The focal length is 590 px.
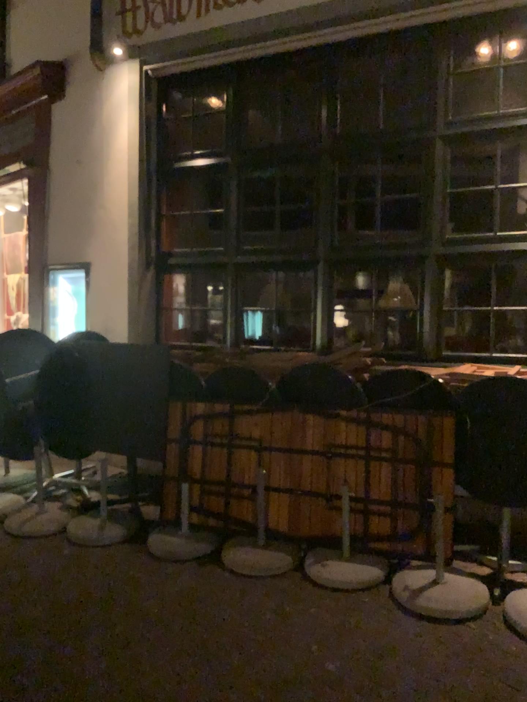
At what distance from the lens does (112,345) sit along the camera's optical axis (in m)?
4.22

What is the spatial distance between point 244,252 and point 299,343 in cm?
88

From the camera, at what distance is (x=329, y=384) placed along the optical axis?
3494 mm

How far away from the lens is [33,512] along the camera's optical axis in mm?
3920

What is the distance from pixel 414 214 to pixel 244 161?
147 cm

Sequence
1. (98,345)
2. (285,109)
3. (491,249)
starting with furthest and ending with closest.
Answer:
(285,109)
(98,345)
(491,249)

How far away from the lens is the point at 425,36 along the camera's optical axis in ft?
13.5

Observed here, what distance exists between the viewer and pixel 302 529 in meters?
3.41

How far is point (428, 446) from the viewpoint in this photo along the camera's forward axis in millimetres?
3189

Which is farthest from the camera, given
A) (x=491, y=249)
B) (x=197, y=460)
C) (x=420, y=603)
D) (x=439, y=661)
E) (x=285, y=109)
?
(x=285, y=109)

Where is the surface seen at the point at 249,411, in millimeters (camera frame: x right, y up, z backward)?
(-76, -413, -3580)

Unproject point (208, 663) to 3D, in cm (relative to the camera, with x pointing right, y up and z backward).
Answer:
(-22, -131, -242)

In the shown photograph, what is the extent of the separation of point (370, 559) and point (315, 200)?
8.70 ft

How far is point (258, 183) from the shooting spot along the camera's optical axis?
4.75m

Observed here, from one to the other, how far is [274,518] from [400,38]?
3397 mm

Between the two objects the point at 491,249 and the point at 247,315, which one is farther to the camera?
the point at 247,315

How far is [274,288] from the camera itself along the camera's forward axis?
15.5 feet

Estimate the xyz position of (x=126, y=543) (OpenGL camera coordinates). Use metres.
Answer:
(-0.83, -1.21, -3.58)

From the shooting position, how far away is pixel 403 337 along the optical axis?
4.64 m

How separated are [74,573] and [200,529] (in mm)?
762

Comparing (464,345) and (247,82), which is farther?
(247,82)

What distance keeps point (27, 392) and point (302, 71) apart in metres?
3.21

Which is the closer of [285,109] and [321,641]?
[321,641]
